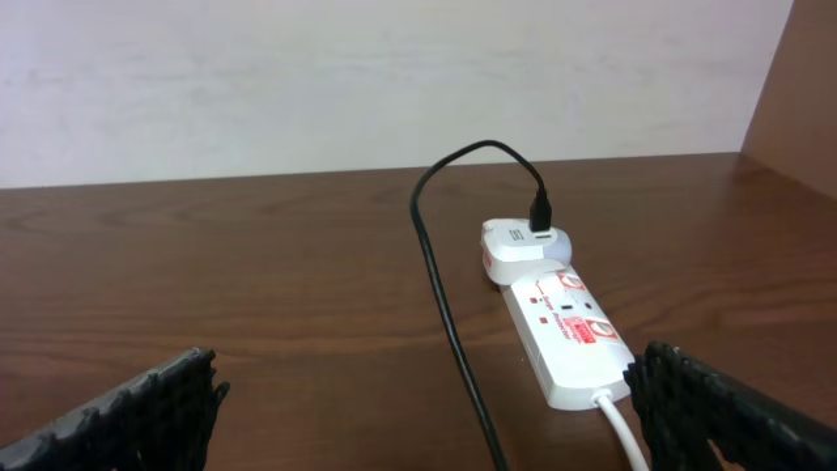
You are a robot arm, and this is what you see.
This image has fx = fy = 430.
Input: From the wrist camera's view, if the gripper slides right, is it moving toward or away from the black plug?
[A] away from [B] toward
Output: B
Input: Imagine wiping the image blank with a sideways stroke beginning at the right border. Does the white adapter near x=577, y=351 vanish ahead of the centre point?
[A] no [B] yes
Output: B
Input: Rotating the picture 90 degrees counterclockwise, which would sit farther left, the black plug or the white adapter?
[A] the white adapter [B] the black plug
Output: B
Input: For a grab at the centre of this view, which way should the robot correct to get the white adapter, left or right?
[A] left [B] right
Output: B
